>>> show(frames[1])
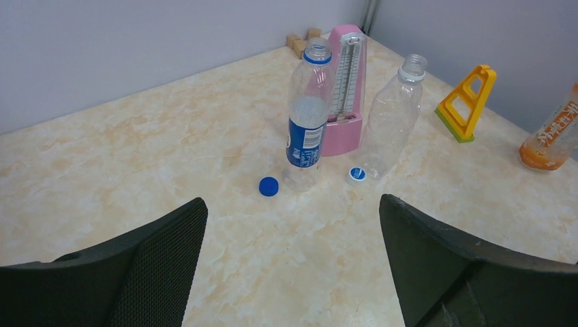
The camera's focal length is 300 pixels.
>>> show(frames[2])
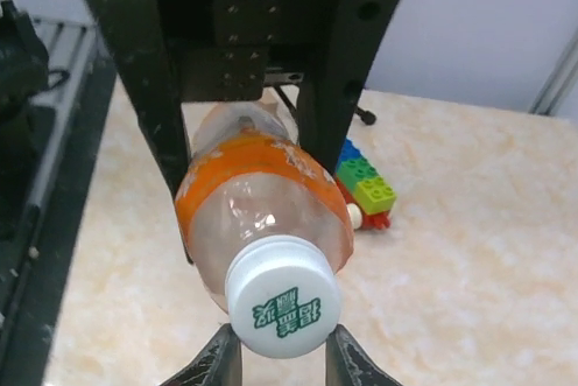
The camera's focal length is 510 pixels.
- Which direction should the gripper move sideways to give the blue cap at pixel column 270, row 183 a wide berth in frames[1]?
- right
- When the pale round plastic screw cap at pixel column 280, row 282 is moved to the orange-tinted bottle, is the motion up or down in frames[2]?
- up
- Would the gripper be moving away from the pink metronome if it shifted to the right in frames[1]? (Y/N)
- N
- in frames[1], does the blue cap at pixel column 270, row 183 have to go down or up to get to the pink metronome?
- up
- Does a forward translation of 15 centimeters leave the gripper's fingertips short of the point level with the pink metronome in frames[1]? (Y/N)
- Y
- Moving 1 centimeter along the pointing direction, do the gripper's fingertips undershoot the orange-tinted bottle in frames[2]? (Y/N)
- Y
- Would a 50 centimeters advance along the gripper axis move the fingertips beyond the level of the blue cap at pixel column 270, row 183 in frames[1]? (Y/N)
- Y
